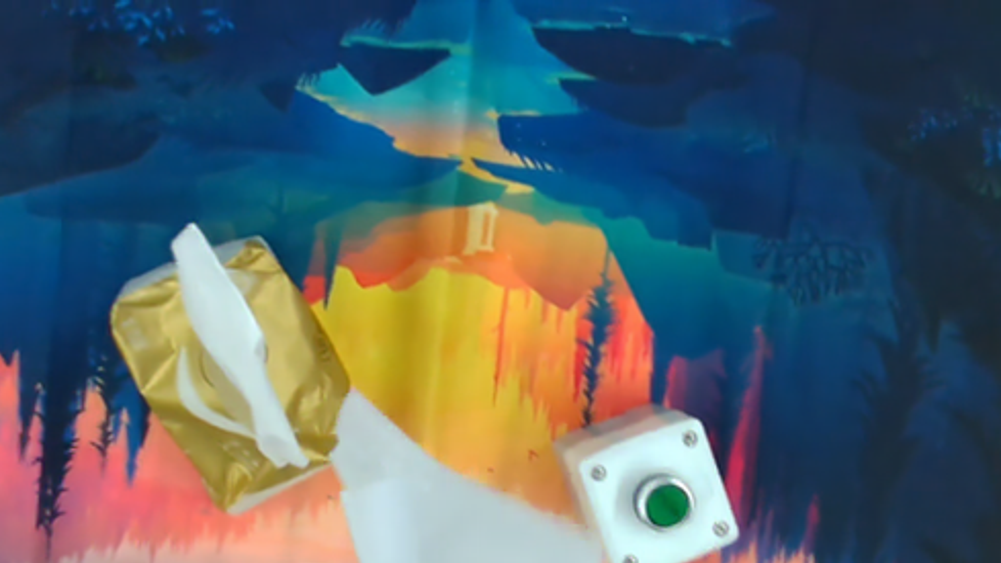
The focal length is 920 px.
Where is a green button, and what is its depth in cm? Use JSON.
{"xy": [670, 500], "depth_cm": 48.0}
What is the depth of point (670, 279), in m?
0.55
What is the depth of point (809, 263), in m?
0.56
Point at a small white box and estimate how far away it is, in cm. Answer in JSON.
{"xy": [637, 461], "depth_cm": 48.8}
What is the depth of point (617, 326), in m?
0.55
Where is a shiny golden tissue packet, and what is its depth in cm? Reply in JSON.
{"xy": [150, 324], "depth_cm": 48.6}
